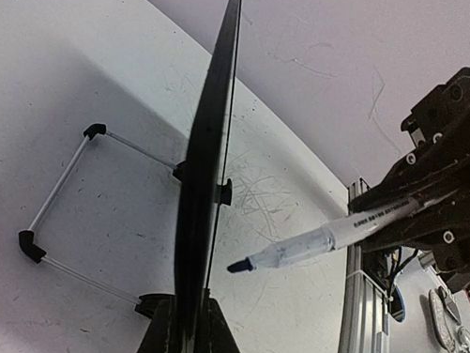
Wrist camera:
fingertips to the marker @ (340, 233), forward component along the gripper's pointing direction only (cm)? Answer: Close to 1.1 centimeters.
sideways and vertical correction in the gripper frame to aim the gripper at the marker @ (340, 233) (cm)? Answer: Go 4.8 centimeters right and 2.1 centimeters up.
